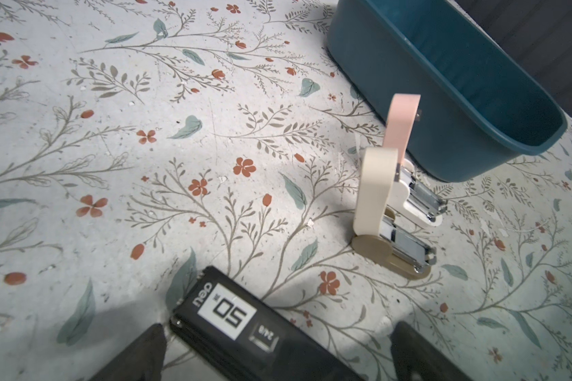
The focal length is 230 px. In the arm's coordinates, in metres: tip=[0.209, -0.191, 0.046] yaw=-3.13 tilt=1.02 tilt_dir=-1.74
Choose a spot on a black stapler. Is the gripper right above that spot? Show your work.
Black stapler: at (262, 348)
Going straight down, the gripper lands at: (276, 337)
Error right in the picture ≈ -0.007 m
Error up in the picture ≈ -0.004 m
Picture right, in the arm's axes = (cos(yaw), sin(yaw)) = (cos(-3.13), sin(-3.13)) = (-1.000, -0.012)
Picture up, in the arm's axes = (-sin(yaw), cos(yaw)) = (0.012, -1.000)
Move = error right × picture right + error up × picture up = -0.007 × (-1.000, -0.012) + (-0.004) × (0.012, -1.000) = (0.007, 0.004) m
Target = tip + move = (0.209, -0.191) + (0.007, 0.004) = (0.216, -0.187) m
Distance to move = √(0.007² + 0.004²) = 0.008 m
Lined up (within 0.02 m)? 0.008 < 0.02, so yes
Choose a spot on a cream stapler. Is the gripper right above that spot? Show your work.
Cream stapler: at (374, 191)
Going straight down, the gripper lands at: (276, 337)
Error right in the picture ≈ 0.046 m
Error up in the picture ≈ 0.060 m
Picture right, in the arm's axes = (cos(yaw), sin(yaw)) = (cos(-3.13), sin(-3.13)) = (-1.000, -0.012)
Picture up, in the arm's axes = (-sin(yaw), cos(yaw)) = (0.012, -1.000)
Move = error right × picture right + error up × picture up = 0.046 × (-1.000, -0.012) + 0.060 × (0.012, -1.000) = (-0.045, -0.061) m
Target = tip + move = (0.209, -0.191) + (-0.045, -0.061) = (0.164, -0.252) m
Distance to move = √((-0.045)² + (-0.061)²) = 0.076 m
Lined up (within 0.02 m)? 0.076 ≥ 0.02, so no
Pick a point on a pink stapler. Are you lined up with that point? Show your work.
Pink stapler: at (401, 120)
Going straight down, the gripper lands at: (276, 337)
Error right in the picture ≈ 0.075 m
Error up in the picture ≈ 0.112 m
Picture right, in the arm's axes = (cos(yaw), sin(yaw)) = (cos(-3.13), sin(-3.13)) = (-1.000, -0.012)
Picture up, in the arm's axes = (-sin(yaw), cos(yaw)) = (0.012, -1.000)
Move = error right × picture right + error up × picture up = 0.075 × (-1.000, -0.012) + 0.112 × (0.012, -1.000) = (-0.074, -0.113) m
Target = tip + move = (0.209, -0.191) + (-0.074, -0.113) = (0.135, -0.304) m
Distance to move = √((-0.074)² + (-0.113)²) = 0.135 m
Lined up (within 0.02 m)? 0.135 ≥ 0.02, so no
